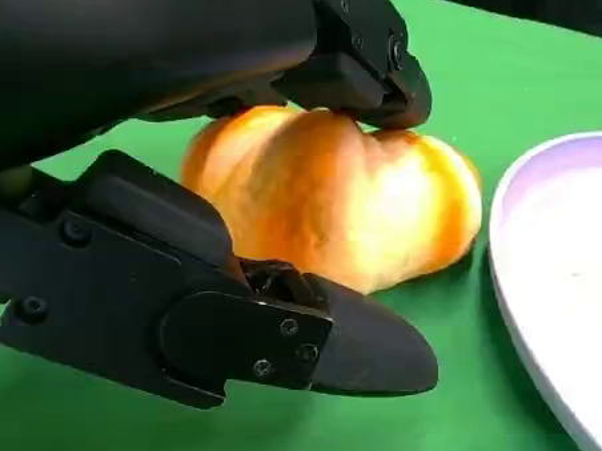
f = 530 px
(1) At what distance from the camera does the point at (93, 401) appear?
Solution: Close to 14.5 centimetres.
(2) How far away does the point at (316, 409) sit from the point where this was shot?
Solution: Roughly 14.8 centimetres.
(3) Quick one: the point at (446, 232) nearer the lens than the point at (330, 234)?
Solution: No.
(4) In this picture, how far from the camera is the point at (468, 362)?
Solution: 16.3 centimetres or so.
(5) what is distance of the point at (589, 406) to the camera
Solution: 15.4 centimetres or so.
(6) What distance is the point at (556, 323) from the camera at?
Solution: The depth is 17.6 centimetres.
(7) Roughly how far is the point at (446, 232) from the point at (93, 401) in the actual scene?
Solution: My estimate is 11.2 centimetres.
